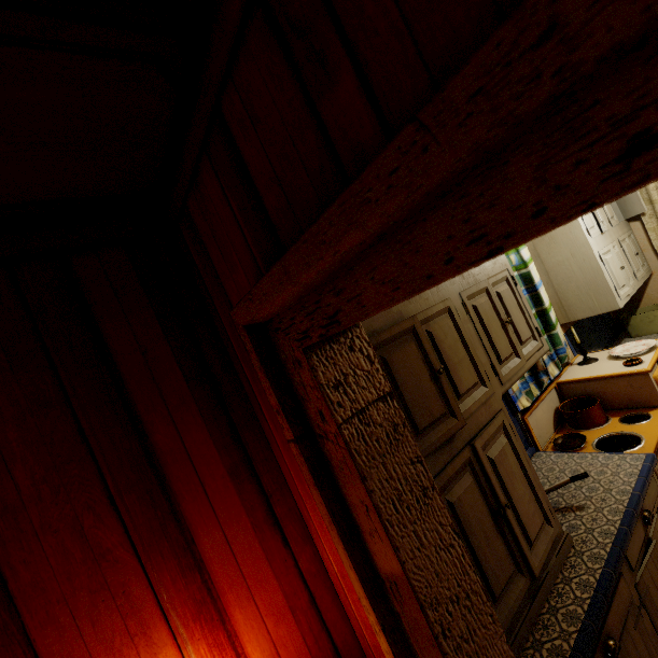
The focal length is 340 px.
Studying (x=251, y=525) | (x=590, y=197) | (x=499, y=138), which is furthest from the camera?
(x=251, y=525)

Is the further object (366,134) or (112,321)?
(112,321)

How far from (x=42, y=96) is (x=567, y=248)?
346cm

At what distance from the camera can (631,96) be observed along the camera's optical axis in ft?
1.04

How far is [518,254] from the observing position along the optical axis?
2.92 m

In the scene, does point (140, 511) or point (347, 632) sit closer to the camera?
point (140, 511)

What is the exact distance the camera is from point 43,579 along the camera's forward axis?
1.00 metres

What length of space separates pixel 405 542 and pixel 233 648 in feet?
2.75

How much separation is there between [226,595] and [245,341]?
0.96 meters

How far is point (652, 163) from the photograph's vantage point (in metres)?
0.32

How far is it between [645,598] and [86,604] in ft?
7.15

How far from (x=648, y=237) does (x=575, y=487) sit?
3.11 m

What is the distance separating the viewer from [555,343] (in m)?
2.91

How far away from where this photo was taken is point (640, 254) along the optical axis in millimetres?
3483

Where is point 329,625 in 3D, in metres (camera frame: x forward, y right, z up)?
(1.39, 0.00, -1.21)

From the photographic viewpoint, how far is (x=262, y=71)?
762 millimetres

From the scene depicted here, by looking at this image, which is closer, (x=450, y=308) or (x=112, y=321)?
(x=112, y=321)

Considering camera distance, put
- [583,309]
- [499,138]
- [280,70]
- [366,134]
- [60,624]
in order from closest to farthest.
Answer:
[499,138] < [366,134] < [280,70] < [60,624] < [583,309]

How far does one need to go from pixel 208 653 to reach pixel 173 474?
1.98 feet

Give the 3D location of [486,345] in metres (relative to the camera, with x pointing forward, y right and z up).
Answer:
(1.62, 0.74, -0.08)

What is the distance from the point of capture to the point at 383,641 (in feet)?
3.18

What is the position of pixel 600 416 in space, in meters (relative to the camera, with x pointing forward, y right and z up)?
(2.43, 1.92, -0.62)

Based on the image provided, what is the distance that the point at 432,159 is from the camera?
0.42 meters
